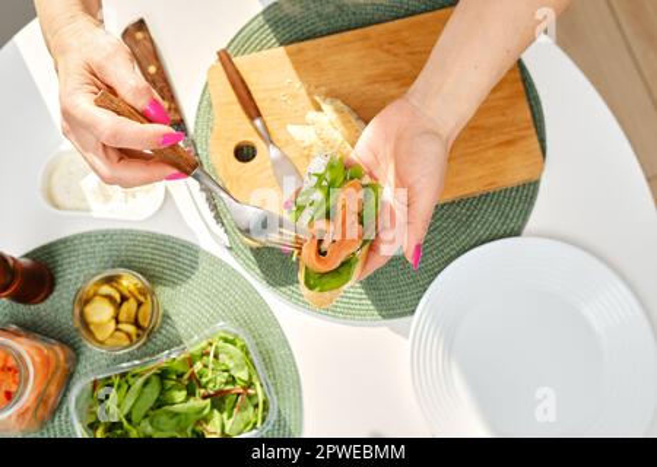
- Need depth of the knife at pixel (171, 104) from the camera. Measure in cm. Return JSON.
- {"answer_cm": 103.2}
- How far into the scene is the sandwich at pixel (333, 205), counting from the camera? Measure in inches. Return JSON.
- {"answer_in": 36.2}
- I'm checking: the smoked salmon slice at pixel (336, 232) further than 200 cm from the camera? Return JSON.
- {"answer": false}
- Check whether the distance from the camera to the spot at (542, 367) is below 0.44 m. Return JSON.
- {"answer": false}
